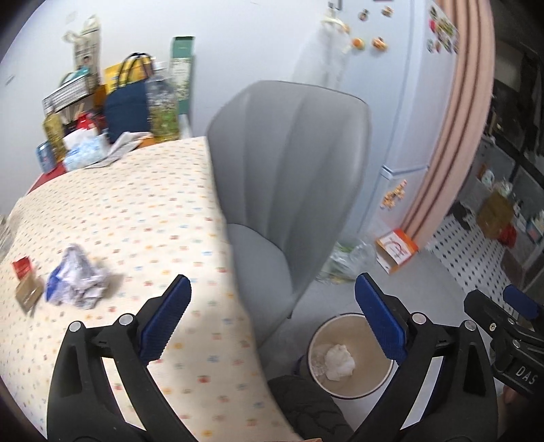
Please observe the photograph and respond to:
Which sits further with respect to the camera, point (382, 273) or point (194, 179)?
point (382, 273)

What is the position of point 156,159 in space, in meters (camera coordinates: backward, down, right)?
(-0.414, -0.133, -0.262)

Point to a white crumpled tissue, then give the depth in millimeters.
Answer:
(339, 362), 564 millimeters

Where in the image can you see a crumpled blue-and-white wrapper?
(77, 277)

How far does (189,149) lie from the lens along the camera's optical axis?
46.1cm

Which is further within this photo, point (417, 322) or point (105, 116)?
point (105, 116)

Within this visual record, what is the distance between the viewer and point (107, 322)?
0.490 feet

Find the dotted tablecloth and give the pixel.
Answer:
(135, 217)

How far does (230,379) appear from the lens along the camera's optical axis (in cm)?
13.5

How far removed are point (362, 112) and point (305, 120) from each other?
5.95 inches

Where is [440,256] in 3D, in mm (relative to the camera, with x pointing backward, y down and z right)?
(-1178, 291, 1268)

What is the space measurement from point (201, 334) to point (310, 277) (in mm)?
364

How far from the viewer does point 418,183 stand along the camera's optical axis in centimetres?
98.7

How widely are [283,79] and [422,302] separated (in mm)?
1451

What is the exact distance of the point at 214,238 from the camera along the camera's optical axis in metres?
0.262

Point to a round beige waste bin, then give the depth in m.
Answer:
(374, 384), 0.363 m

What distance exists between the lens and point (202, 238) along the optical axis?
0.254 m

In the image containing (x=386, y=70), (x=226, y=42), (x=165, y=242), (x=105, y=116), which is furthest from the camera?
(x=226, y=42)

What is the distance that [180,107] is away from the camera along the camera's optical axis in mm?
745

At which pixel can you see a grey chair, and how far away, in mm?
[292,177], 525 mm

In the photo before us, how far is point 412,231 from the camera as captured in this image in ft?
3.792

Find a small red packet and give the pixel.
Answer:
(22, 268)

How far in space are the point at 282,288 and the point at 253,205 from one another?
268 mm
